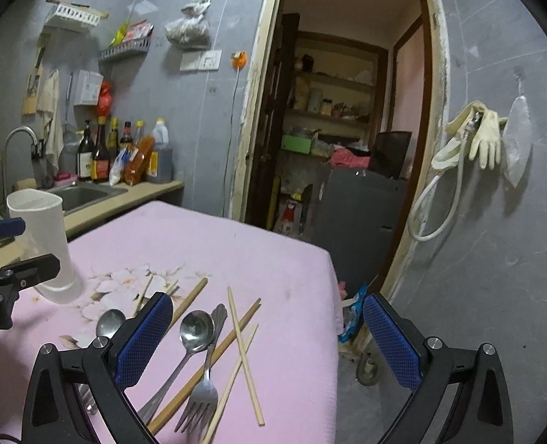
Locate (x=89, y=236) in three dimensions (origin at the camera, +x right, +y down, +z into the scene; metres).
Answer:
(-0.374, 0.026, 0.351)

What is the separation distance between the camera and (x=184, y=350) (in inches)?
7.78

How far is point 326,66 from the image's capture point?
173.1cm

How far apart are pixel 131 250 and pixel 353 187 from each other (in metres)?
1.061

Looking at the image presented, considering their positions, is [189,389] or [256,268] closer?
[189,389]

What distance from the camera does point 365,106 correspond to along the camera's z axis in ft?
5.870

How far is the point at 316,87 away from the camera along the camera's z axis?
1.827 meters

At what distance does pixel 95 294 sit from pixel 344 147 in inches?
77.50

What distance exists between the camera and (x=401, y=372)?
0.203 ft

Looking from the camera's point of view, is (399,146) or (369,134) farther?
(369,134)

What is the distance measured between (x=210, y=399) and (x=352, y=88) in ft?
7.548

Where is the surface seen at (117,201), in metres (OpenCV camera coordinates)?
(-0.459, -0.064, 0.553)

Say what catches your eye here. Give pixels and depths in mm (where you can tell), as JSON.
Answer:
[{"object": "holder", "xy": [42, 240]}, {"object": "spoon", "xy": [194, 330], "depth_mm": 207}, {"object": "fork", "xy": [202, 391], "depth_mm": 150}]

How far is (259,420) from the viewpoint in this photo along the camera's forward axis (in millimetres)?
135

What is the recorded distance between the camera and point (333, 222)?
1207 mm

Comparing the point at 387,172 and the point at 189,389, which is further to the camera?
the point at 387,172

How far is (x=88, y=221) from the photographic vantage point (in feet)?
1.344

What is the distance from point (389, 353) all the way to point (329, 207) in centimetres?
114.6
